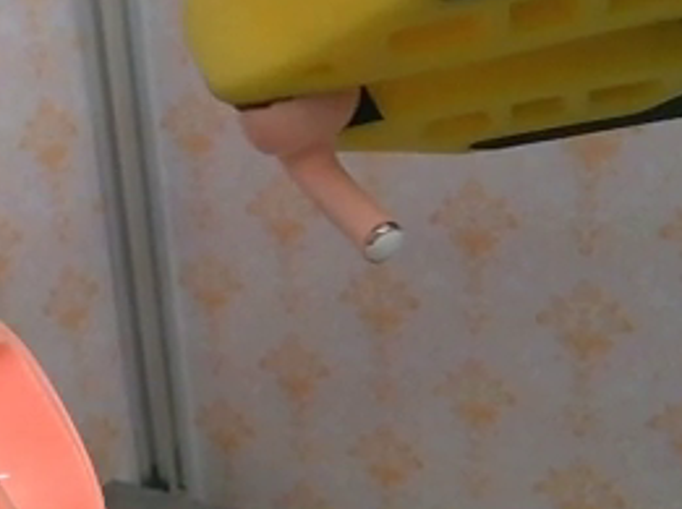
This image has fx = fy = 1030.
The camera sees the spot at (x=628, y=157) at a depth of 0.628 meters.
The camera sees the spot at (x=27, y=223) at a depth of 0.710 meters.
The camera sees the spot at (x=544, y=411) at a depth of 0.698 meters.
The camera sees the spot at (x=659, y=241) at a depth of 0.633 meters.
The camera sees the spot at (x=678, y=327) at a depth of 0.643 meters.
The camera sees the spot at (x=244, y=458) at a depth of 0.830 meters.
